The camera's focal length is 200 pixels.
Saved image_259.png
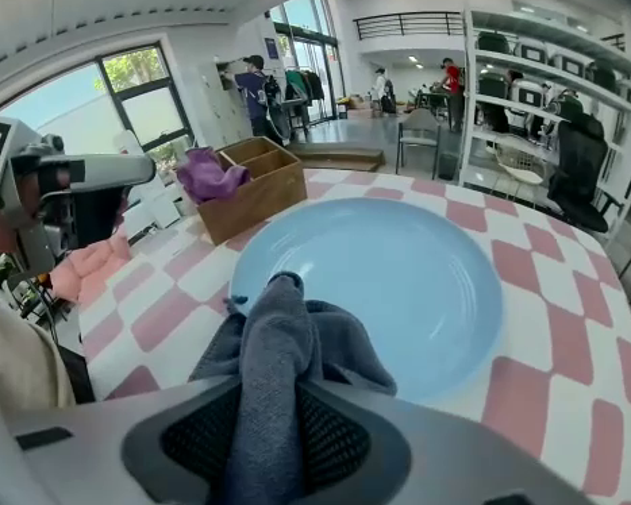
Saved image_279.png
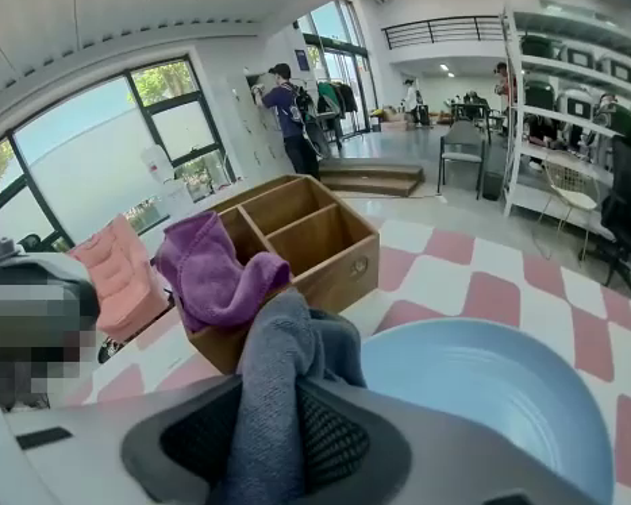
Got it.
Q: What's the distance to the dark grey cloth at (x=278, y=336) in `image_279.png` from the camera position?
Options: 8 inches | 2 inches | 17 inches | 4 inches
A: 4 inches
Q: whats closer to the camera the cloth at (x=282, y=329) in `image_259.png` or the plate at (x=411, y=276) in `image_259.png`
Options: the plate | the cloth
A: the cloth
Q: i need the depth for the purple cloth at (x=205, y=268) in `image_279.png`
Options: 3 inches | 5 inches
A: 5 inches
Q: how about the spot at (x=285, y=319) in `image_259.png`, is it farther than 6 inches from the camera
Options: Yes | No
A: No
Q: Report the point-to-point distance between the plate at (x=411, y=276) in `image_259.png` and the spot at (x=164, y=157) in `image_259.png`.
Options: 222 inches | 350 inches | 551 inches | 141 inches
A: 141 inches
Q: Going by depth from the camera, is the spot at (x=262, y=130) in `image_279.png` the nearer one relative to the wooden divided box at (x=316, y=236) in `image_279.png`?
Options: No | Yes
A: No
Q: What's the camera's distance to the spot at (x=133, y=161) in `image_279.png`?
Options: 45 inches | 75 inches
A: 75 inches
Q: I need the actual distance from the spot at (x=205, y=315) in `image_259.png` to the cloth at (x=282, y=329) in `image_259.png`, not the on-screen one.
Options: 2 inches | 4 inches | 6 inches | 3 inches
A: 6 inches
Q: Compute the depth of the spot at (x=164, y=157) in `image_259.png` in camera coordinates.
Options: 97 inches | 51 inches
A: 97 inches
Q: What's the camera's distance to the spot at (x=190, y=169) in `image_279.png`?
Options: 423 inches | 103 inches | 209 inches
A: 103 inches
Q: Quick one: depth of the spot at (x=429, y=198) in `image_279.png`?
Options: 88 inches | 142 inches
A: 88 inches
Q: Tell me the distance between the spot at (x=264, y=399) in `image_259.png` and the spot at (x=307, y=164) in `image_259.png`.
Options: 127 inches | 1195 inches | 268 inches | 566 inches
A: 127 inches
